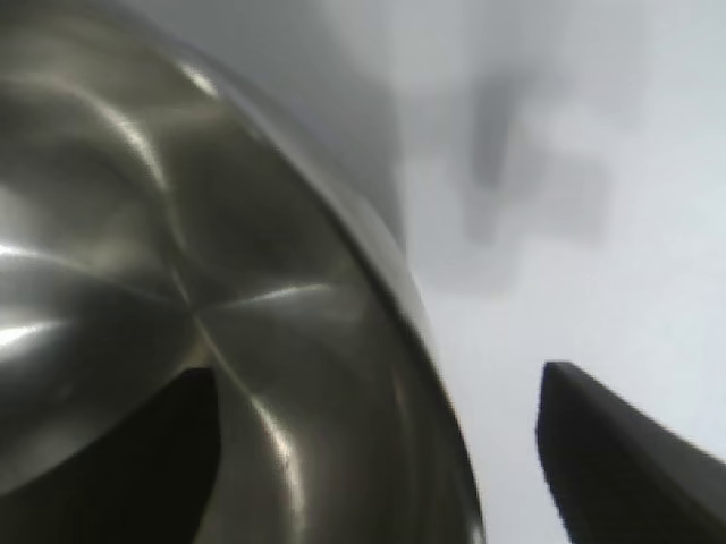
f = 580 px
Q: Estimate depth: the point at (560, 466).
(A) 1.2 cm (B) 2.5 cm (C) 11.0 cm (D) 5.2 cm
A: C
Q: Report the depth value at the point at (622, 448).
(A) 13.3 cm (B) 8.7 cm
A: B
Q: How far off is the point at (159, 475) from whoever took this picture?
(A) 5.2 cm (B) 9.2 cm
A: B
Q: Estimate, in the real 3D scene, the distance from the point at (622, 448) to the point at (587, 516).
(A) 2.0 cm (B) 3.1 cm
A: A
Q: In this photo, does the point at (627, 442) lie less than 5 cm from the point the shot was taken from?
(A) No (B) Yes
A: A
